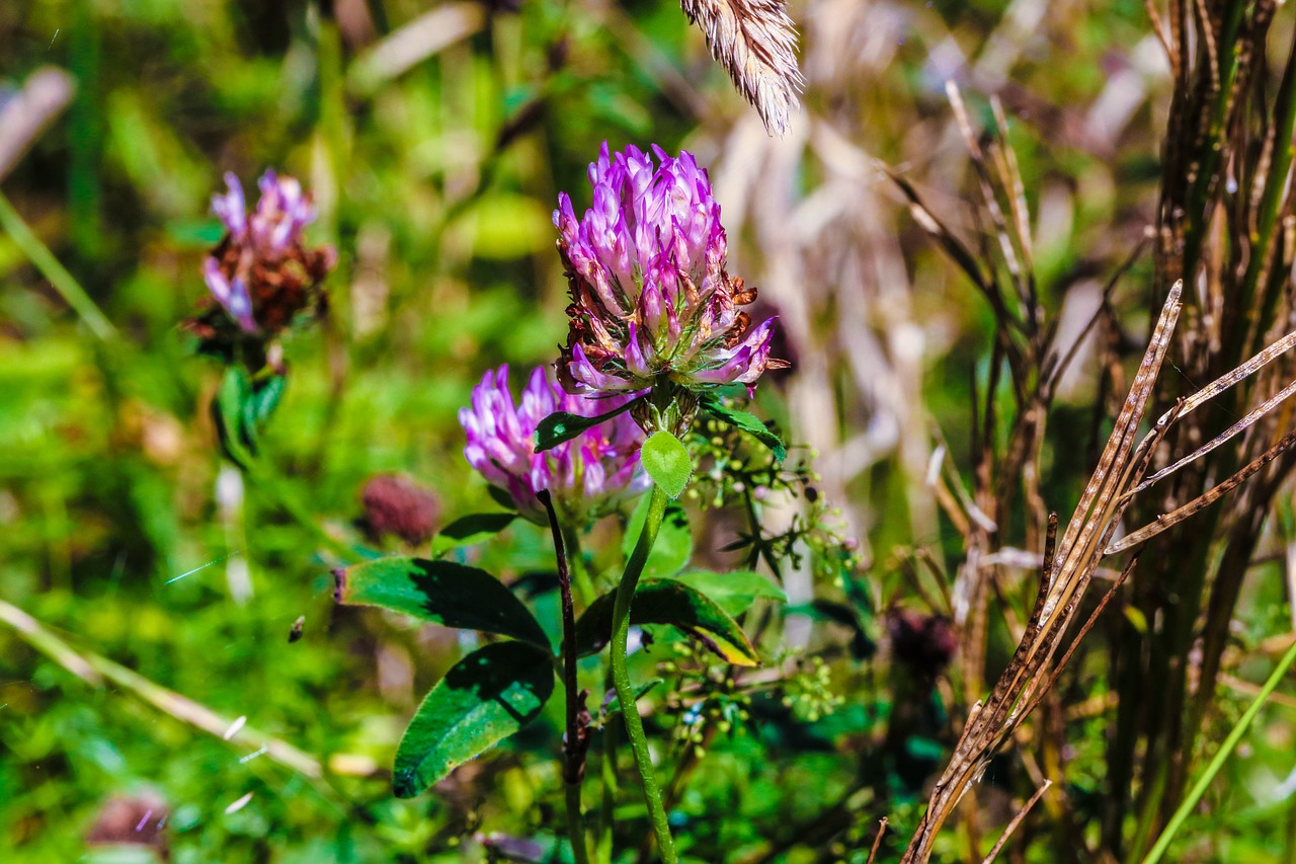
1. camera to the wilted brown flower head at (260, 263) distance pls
Maybe 266 millimetres.
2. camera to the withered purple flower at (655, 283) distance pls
Maybe 172 millimetres.
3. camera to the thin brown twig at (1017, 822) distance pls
Maybe 183 millimetres.
